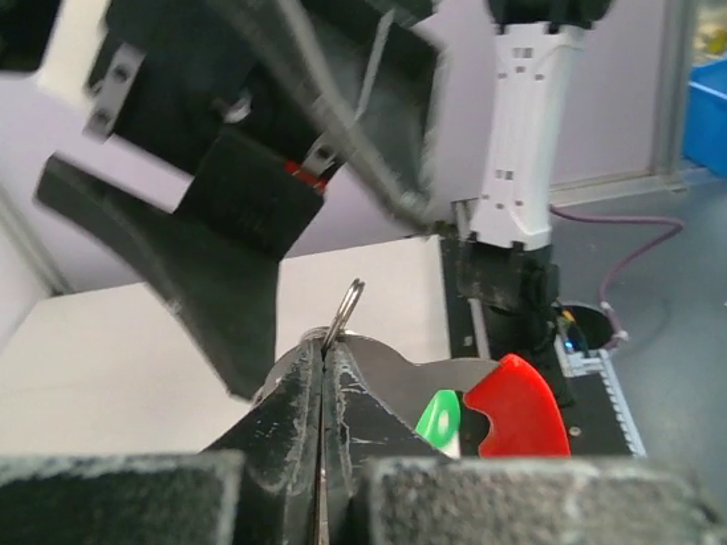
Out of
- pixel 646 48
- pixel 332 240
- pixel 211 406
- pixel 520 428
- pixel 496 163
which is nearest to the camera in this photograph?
pixel 520 428

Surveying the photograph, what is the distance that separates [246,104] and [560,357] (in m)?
0.51

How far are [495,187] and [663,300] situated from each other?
0.27m

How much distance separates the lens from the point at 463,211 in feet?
2.91

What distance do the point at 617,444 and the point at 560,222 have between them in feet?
1.20

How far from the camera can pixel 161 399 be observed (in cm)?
71.0

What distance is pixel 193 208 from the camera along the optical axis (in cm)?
22.7

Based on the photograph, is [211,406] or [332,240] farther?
[332,240]

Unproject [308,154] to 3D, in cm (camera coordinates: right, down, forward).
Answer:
(-2.2, -4.6, 22.2)

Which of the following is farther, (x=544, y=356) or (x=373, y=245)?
(x=373, y=245)

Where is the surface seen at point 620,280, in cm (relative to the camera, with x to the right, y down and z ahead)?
(30.3, 1.0, 69.3)

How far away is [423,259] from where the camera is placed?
818 mm

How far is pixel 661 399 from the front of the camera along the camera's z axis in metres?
0.55

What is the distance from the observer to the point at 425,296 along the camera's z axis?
756mm

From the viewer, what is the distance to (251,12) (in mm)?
157

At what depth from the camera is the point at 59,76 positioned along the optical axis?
8.10 inches

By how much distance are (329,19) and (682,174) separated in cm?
79.9

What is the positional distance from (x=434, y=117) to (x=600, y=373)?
0.49m

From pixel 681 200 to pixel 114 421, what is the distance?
794mm

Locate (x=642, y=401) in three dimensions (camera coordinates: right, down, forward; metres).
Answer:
(0.267, 0.124, 0.558)

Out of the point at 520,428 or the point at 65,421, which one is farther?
the point at 65,421

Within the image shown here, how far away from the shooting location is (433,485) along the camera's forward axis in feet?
0.11

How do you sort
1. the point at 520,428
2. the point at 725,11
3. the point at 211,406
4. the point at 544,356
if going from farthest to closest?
1. the point at 725,11
2. the point at 211,406
3. the point at 544,356
4. the point at 520,428
